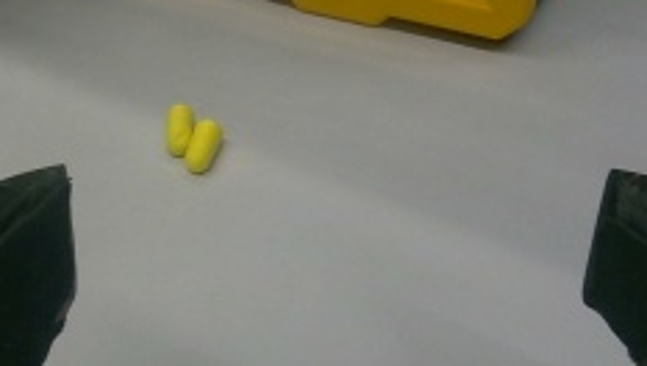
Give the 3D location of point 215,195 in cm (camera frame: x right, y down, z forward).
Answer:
(-4.3, 0.5, 23.3)

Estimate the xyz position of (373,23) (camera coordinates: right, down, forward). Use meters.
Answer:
(0.027, -0.088, 0.335)

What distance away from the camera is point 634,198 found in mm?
83

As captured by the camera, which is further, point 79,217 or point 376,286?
point 79,217

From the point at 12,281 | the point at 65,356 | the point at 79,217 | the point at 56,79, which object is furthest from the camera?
the point at 56,79

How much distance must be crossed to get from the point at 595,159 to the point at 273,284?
0.458 ft

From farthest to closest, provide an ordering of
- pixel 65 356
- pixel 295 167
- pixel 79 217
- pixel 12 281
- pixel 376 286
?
pixel 295 167 → pixel 79 217 → pixel 376 286 → pixel 65 356 → pixel 12 281

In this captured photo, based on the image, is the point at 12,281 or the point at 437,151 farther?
the point at 437,151

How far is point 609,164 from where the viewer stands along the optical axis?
0.810 feet

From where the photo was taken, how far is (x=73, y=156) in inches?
9.94

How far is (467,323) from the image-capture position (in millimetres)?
190

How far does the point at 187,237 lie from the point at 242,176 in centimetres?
3.8

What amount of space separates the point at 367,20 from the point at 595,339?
20.9 centimetres

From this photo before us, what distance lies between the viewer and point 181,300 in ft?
0.639

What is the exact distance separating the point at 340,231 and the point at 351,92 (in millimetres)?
92

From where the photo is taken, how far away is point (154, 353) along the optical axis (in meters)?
0.180

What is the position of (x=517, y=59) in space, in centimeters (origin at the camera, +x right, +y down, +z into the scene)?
(9.6, -6.2, 30.8)

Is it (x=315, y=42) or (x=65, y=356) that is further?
(x=315, y=42)

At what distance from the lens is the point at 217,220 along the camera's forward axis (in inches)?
8.80

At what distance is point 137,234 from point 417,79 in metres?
0.155

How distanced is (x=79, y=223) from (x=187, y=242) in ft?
0.144

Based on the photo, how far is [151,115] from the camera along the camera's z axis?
27.5cm

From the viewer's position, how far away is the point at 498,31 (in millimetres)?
303
